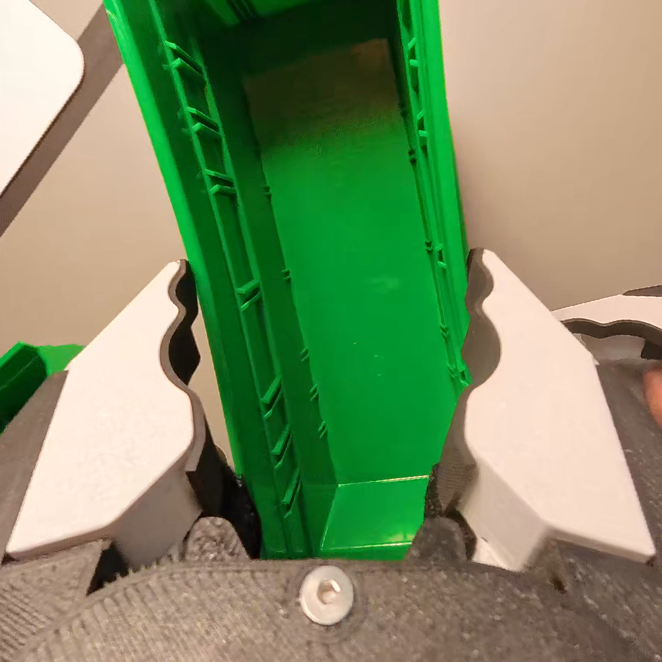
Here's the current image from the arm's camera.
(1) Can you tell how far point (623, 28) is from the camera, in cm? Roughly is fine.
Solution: 31 cm, roughly.
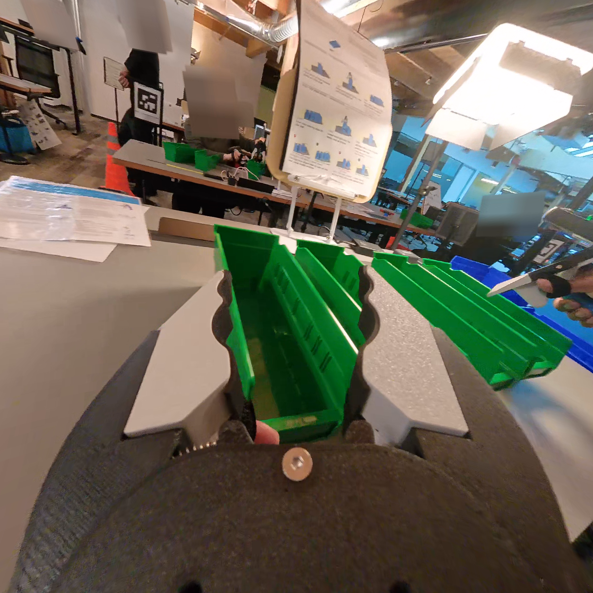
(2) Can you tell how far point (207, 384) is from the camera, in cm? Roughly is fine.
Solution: 7 cm, roughly.
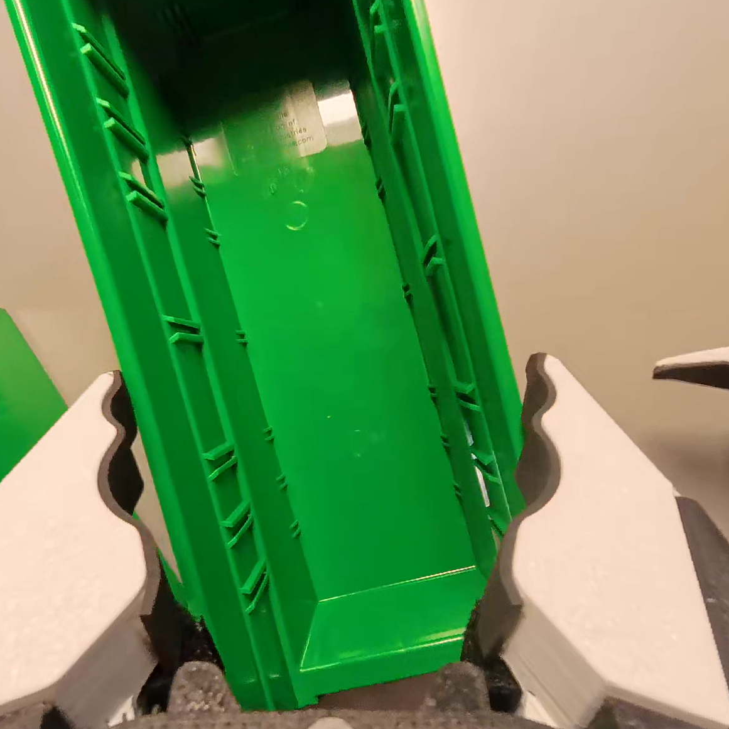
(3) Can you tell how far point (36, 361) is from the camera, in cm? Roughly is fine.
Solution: 26 cm, roughly.
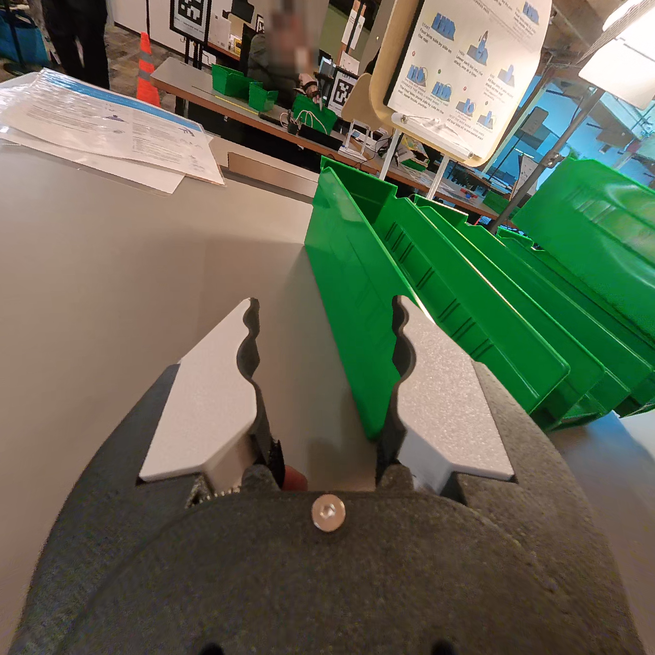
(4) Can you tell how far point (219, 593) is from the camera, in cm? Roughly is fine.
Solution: 4 cm, roughly.
